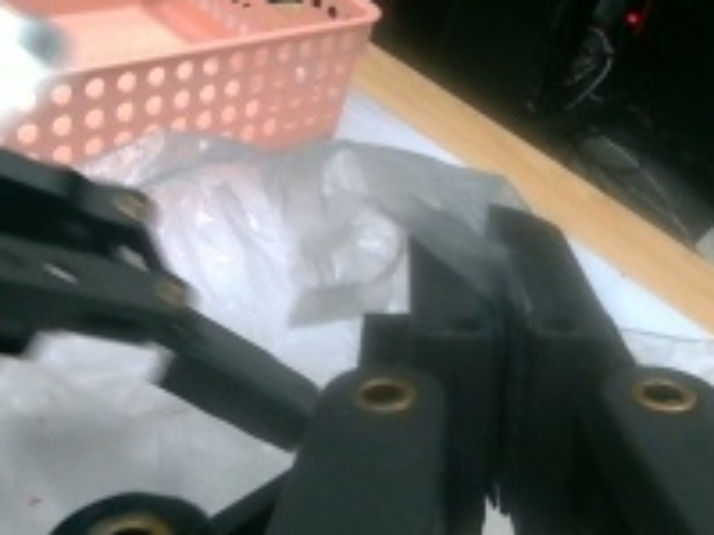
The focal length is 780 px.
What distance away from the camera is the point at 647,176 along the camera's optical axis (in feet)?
6.115

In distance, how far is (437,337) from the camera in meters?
0.082

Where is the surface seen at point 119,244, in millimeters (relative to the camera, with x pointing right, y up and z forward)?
(-52, 5, 175)

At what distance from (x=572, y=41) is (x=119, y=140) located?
64.53 inches

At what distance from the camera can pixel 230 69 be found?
384 millimetres

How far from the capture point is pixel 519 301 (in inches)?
3.41

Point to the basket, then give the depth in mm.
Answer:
(201,90), 381 mm

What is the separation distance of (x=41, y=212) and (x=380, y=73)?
45.0cm

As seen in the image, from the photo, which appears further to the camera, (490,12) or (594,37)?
(594,37)

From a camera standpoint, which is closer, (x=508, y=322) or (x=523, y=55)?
(x=508, y=322)

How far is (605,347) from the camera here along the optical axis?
78mm

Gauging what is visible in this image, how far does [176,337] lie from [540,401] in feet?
0.345

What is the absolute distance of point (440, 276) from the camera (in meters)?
0.096

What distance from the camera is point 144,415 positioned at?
30.3 cm

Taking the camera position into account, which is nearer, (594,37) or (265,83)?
(265,83)

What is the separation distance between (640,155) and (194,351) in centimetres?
192.0

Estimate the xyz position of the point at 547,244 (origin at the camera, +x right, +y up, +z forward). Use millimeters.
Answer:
(25, 3, 101)

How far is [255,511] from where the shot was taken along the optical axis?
0.068m
